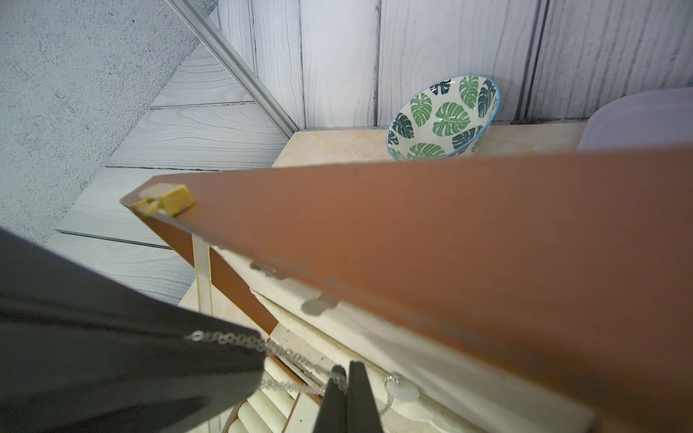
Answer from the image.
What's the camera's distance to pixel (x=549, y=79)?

Around 24.4 centimetres.

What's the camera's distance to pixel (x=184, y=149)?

Around 49.6 centimetres.

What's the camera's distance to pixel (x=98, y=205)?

Around 45.1 centimetres.

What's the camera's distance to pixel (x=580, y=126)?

Around 24.1 centimetres.

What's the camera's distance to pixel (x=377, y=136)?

Around 40.4 centimetres.

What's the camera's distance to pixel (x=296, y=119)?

Around 55.1 centimetres.

